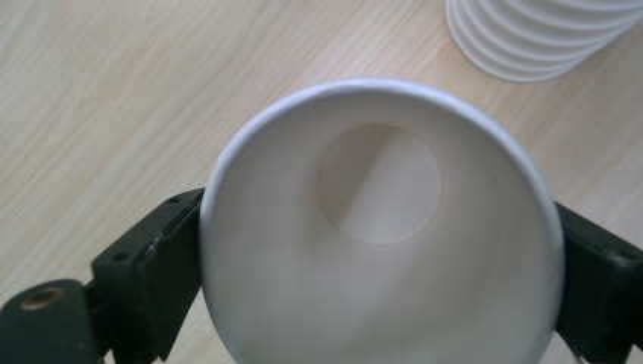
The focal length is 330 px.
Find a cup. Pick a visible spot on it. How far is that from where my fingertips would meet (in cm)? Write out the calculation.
Where the fingertips would meet: at (351, 201), depth ≈ 11.2 cm
Cup: at (379, 228), depth ≈ 14.2 cm
Forward = object depth - fingertip depth = 14.2 - 11.2 = 3.0 cm
Right of the fingertips ≈ 1.5 cm
Down from the fingertips ≈ 1.4 cm
Total distance = sqrt(forward^2 + right^2 + down^2) = sqrt(3.0^2 + 1.5^2 + 1.4^2) = 3.6 cm
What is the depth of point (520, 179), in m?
0.07
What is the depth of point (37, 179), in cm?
20.1
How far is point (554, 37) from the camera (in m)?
0.14
